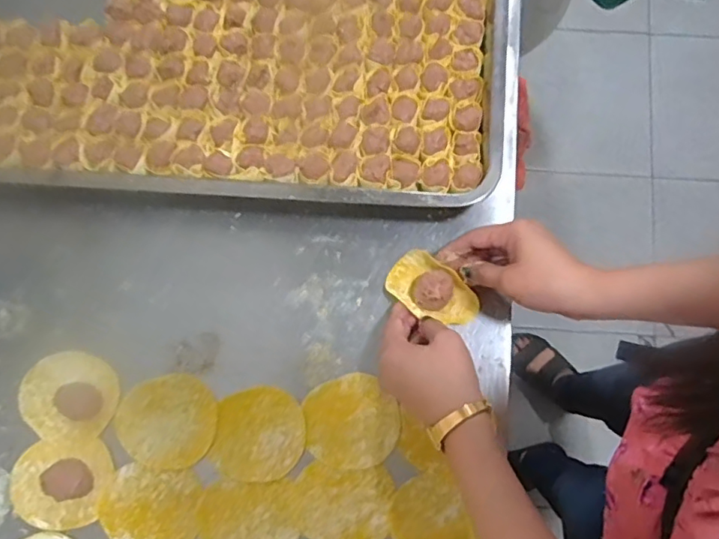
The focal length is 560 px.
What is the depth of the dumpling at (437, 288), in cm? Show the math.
Endpoints: (396, 261), (472, 321)
True size ≈ 8.6 cm
Size in pixels = √((472 − 396)² + (321 − 261)²) = 97 px
Distance from the camera = focal length × true size ÷ size in pixels = 560 × 8.6 ÷ 97 = 49.6 cm
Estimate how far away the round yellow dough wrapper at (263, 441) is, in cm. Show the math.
Endpoints: (214, 435), (306, 435)
True size ≈ 8.0 cm
Size in pixels = 306 − 214 = 92 px
Distance from the camera = focal length × true size ÷ size in pixels = 560 × 8.0 ÷ 92 = 48.7 cm
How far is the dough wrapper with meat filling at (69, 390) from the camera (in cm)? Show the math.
Endpoints: (18, 394), (121, 394)
True size ≈ 9.2 cm
Size in pixels = 121 − 18 = 103 px
Distance from the camera = focal length × true size ÷ size in pixels = 560 × 9.2 ÷ 103 = 50.0 cm
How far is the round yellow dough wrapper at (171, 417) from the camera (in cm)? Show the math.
Endpoints: (114, 422), (216, 422)
True size ≈ 9.1 cm
Size in pixels = 216 − 114 = 102 px
Distance from the camera = focal length × true size ÷ size in pixels = 560 × 9.1 ÷ 102 = 50.0 cm
